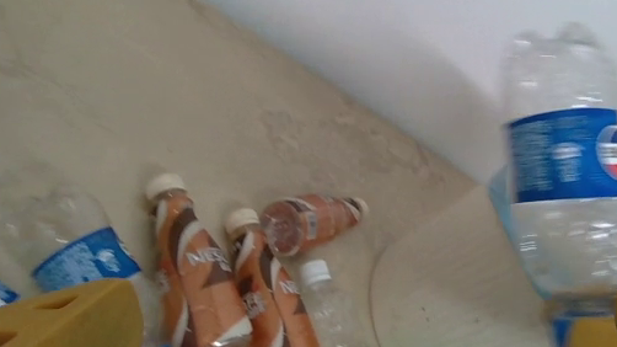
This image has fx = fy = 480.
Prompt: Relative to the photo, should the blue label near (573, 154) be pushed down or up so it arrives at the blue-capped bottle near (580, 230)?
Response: down

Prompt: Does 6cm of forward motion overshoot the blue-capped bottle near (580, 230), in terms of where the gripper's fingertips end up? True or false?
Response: False

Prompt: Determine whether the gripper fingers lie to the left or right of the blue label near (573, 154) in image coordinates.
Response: left

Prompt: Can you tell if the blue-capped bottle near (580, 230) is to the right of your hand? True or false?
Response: True

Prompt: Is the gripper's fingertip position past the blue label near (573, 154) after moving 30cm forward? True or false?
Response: True

